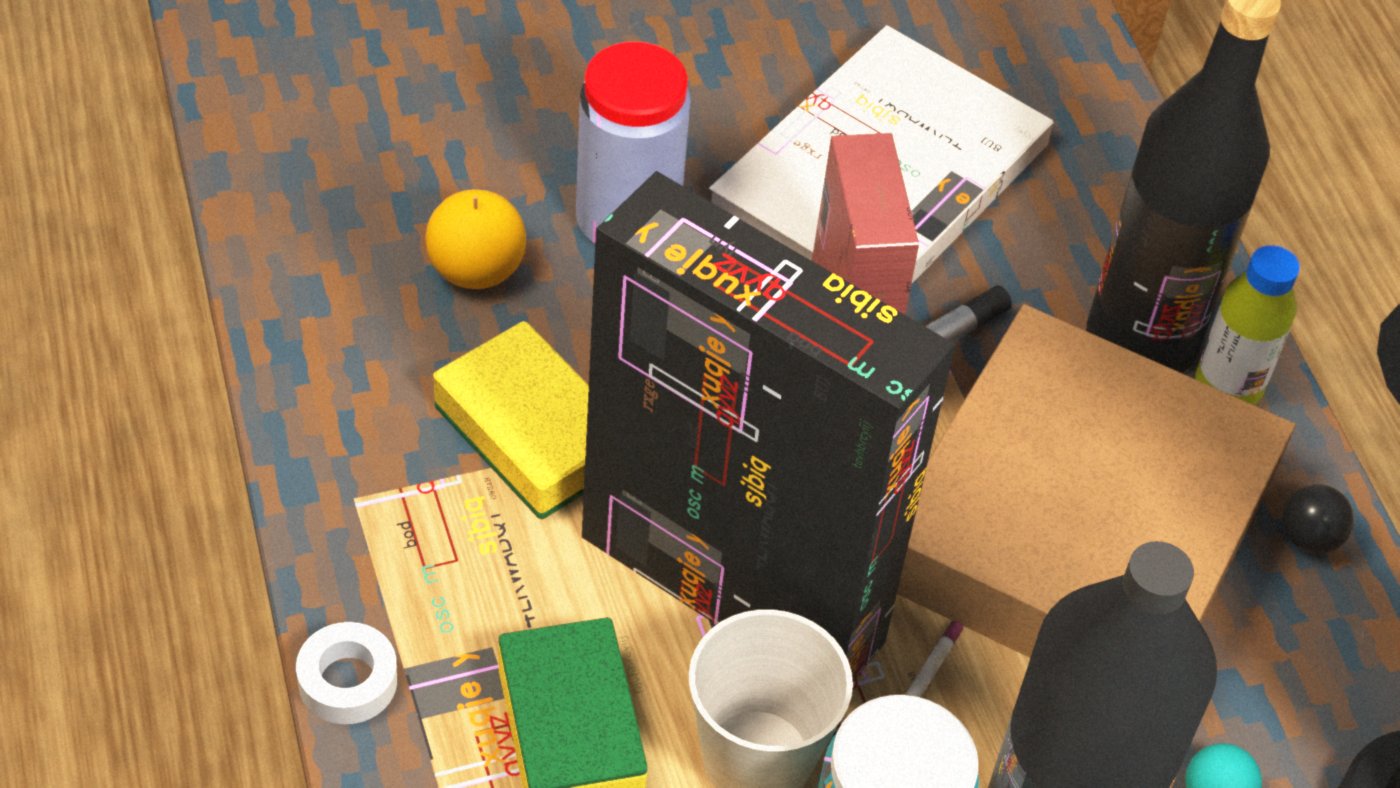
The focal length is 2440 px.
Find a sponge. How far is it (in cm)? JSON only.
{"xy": [571, 707], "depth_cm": 136.9}
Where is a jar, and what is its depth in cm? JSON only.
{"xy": [628, 127], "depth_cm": 153.1}
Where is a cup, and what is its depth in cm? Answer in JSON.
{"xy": [767, 698], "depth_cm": 140.4}
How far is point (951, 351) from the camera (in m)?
1.23
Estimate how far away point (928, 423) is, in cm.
126.4
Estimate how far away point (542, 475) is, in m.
1.47
